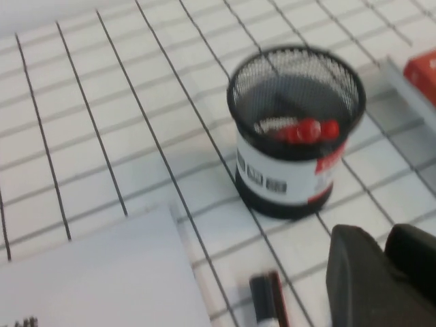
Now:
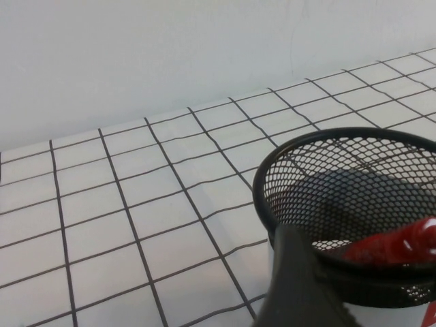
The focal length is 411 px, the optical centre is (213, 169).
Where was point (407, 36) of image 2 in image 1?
out of view
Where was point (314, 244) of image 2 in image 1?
[268, 124]
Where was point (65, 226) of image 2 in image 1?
[88, 102]
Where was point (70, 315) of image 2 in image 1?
[108, 170]
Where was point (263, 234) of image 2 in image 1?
hidden
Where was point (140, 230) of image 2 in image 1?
[145, 106]
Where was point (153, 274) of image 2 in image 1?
[160, 142]
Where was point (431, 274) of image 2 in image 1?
on the gripper
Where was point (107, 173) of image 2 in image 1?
[111, 55]
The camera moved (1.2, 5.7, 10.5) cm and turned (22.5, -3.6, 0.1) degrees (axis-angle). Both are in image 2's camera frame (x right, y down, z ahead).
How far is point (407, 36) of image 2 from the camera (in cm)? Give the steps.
In image 1: out of view, so can't triangulate
Depth by eye ≈ 50.8 cm
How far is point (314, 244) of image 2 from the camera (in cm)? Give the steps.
In image 1: (268, 124)
Lens distortion: small
With the camera's turn undone = (268, 124) rotated by (-22.5, 3.6, -0.1) degrees = (297, 289)
Parallax in y = 289 - 244 = 45 px
Pixels from centre = 289 - 169 = 120 px
Depth = (focal length · move down - pixels from centre · move ahead) / parallax = (411 · 5.7 - 120 · 10.5) / 45 = (2342.7 - 1260) / 45 = 1082.7 / 45 = 24.1 cm
